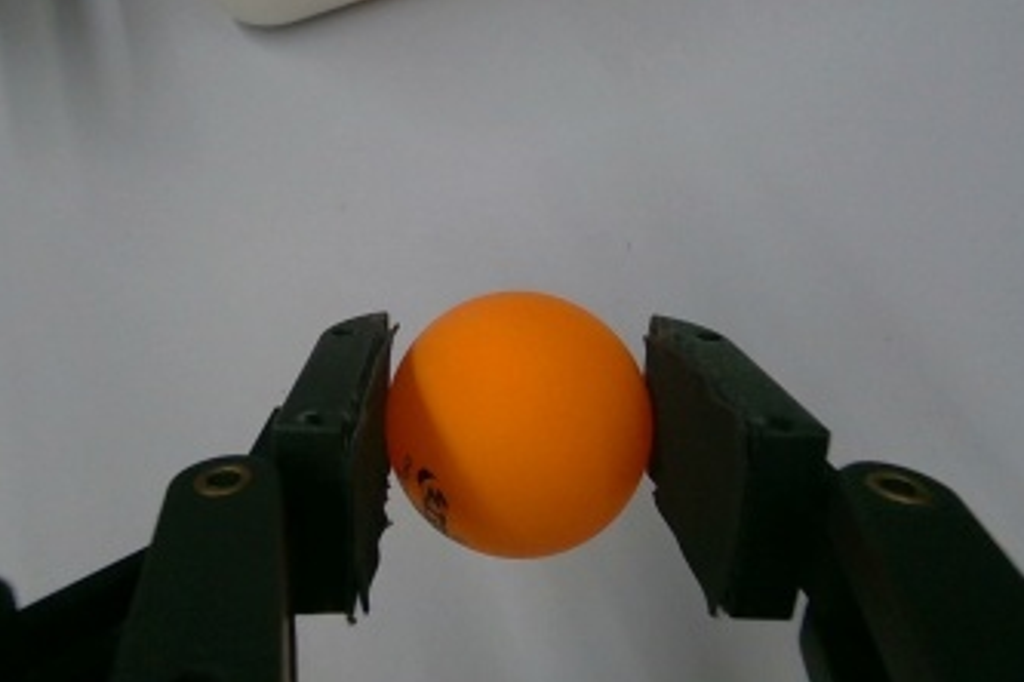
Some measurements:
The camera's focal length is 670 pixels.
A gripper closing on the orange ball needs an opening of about 34 millimeters.
